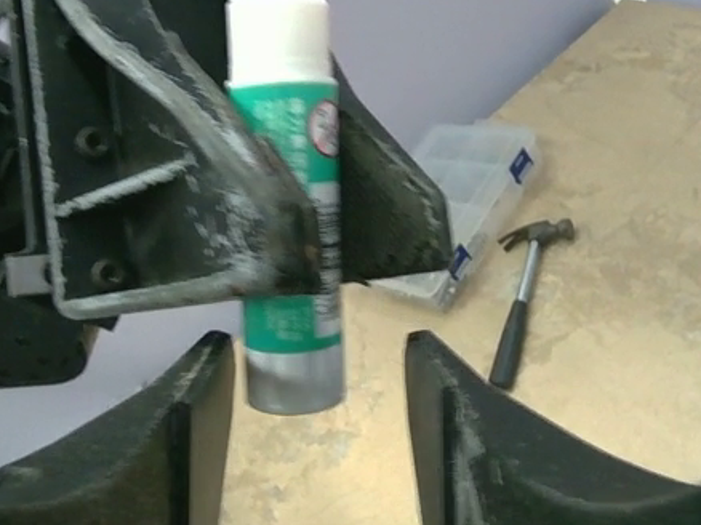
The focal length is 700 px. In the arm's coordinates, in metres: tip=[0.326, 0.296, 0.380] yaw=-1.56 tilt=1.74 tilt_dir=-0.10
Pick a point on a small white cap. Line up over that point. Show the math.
Small white cap: pixel (277, 16)
Spot straight below the gripper: (317, 393)
Gap right in the image ≈ 0.035 m, ignoring height (the point only appears left of the landing spot because of the viewpoint)
Gap up in the image ≈ 0.016 m
Image right, in the arm's axes = (cos(yaw), sin(yaw)) = (cos(-1.56), sin(-1.56)) = (0.011, -1.000)
Image up, in the arm's axes = (-sin(yaw), cos(yaw)) = (1.000, 0.011)
Move = gap right × image right + gap up × image up = 0.035 × (0.011, -1.000) + 0.016 × (1.000, 0.011) = (0.016, -0.035) m
Goal = tip + move = (0.326, 0.296) + (0.016, -0.035) = (0.342, 0.261) m
Length of the move = √(0.016² + (-0.035)²) = 0.038 m
Already lined up (within 0.02 m)? 0.038 ≥ 0.02, so no
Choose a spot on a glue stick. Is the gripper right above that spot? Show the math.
Glue stick: pixel (282, 85)
Spot straight below the gripper: (317, 393)
Gap right in the image ≈ 0.030 m, ignoring height (the point only appears left of the landing spot because of the viewpoint)
Gap up in the image ≈ 0.009 m
Image right, in the arm's axes = (cos(yaw), sin(yaw)) = (cos(-1.56), sin(-1.56)) = (0.011, -1.000)
Image up, in the arm's axes = (-sin(yaw), cos(yaw)) = (1.000, 0.011)
Move = gap right × image right + gap up × image up = 0.030 × (0.011, -1.000) + 0.009 × (1.000, 0.011) = (0.009, -0.030) m
Goal = tip + move = (0.326, 0.296) + (0.009, -0.030) = (0.335, 0.266) m
Length of the move = √(0.009² + (-0.030)²) = 0.031 m
Lined up (within 0.02 m)? 0.031 ≥ 0.02, so no
